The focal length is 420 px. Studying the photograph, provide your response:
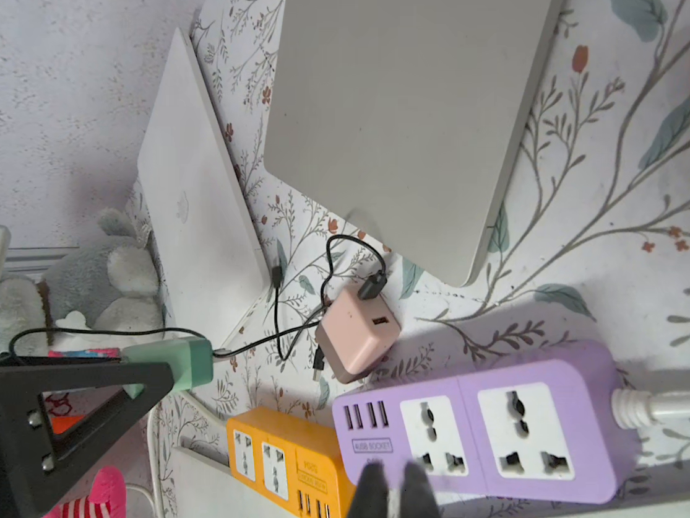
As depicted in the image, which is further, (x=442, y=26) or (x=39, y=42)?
(x=39, y=42)

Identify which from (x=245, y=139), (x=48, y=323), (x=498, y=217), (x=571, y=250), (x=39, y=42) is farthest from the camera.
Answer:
(x=48, y=323)

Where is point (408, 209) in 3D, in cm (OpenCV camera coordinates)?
(3.6, -2.5, 22.4)

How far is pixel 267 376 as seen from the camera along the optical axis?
0.389 m

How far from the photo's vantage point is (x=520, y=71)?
0.168 metres

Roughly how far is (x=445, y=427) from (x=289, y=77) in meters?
0.243

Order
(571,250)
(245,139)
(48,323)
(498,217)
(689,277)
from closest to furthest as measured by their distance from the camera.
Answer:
1. (689,277)
2. (571,250)
3. (498,217)
4. (245,139)
5. (48,323)

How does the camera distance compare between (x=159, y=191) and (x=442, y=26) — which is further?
(x=159, y=191)

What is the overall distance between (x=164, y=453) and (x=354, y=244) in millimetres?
517

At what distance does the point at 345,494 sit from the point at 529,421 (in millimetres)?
148

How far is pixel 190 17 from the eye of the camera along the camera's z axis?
1.566 ft

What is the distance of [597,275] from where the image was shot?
16.2 cm

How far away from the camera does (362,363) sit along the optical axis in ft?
0.818

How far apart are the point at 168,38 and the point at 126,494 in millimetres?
619

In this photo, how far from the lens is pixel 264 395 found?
393 millimetres

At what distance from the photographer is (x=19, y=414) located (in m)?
0.208

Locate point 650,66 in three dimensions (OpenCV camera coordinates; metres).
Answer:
(0.116, -0.068, 0.143)

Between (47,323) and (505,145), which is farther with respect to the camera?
(47,323)

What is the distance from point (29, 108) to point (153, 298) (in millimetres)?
257

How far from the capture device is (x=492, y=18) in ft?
0.580

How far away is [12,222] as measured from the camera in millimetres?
721

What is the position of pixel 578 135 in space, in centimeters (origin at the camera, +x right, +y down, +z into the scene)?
(9.9, -4.9, 16.5)
